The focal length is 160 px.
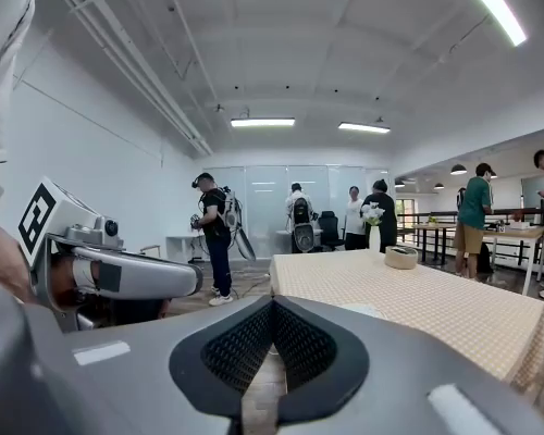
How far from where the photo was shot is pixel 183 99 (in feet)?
8.960

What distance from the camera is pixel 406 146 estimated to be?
3.593 m

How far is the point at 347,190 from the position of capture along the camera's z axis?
13.479ft

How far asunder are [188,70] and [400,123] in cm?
522.0

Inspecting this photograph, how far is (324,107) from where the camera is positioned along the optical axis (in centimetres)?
316.0

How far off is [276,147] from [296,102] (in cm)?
125.2

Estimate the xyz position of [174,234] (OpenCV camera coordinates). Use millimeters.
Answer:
(-1888, 337, 2928)

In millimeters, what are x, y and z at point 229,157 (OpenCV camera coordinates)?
(-1091, -1522, 3932)

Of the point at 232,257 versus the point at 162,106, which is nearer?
the point at 162,106

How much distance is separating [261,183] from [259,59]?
8.591 feet

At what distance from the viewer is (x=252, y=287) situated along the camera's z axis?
7.758 feet

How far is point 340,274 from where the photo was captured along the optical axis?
76.7 centimetres

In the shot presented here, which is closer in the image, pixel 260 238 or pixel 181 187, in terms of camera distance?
pixel 181 187

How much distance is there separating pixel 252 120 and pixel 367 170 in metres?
3.417

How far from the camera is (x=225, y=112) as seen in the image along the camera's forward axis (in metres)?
3.284

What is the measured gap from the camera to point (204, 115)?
3022mm

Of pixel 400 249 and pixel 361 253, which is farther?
pixel 361 253

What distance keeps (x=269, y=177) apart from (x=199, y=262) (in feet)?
8.556

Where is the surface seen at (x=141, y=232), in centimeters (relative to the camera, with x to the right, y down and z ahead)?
(-189.8, 22.7, 204.7)

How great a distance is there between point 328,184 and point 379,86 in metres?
2.606

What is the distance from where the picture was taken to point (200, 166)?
3.869m

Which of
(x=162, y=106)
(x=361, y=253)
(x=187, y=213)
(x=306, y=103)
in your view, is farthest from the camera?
(x=187, y=213)

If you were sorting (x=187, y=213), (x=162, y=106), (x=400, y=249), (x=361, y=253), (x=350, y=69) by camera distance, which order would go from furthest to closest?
(x=187, y=213) > (x=350, y=69) > (x=162, y=106) > (x=361, y=253) > (x=400, y=249)
